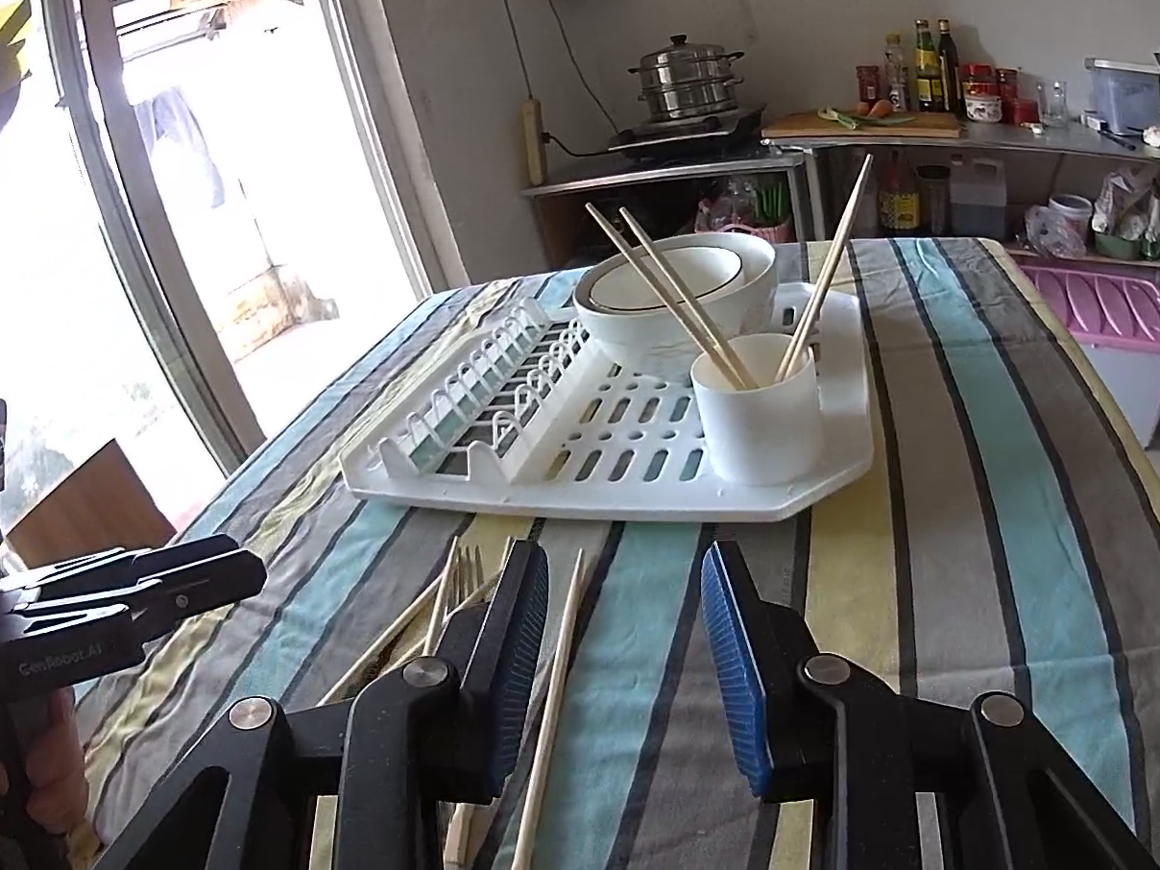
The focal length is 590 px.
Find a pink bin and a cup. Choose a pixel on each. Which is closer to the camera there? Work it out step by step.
Pink bin: at (1080, 302), depth ≈ 107.7 cm
Cup: at (760, 436), depth ≈ 29.8 cm
Compare the depths: 29.8 < 107.7
Closer: cup
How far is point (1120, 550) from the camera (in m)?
0.21
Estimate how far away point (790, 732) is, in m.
0.07
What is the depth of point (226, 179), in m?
2.21
